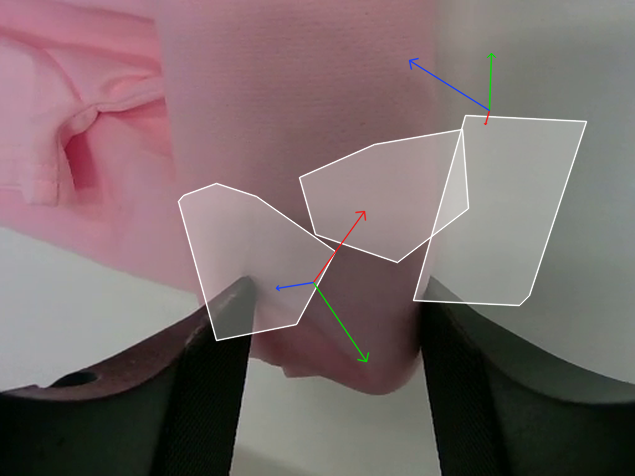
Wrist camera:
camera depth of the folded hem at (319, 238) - 13 cm
